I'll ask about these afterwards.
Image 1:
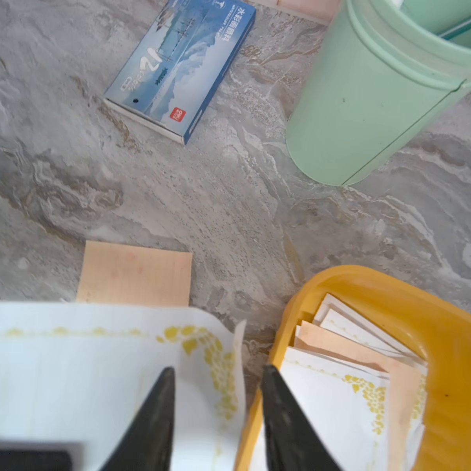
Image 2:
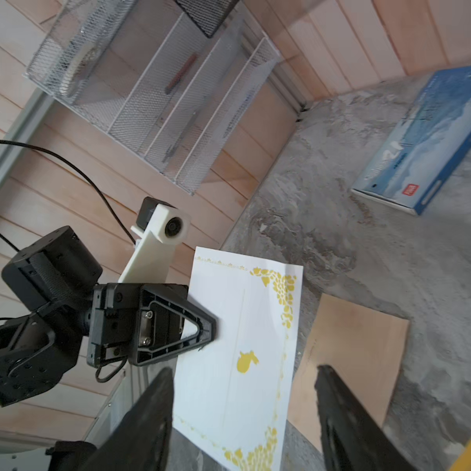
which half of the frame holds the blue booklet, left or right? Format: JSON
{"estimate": "right"}
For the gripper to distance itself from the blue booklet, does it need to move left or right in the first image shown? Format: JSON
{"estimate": "right"}
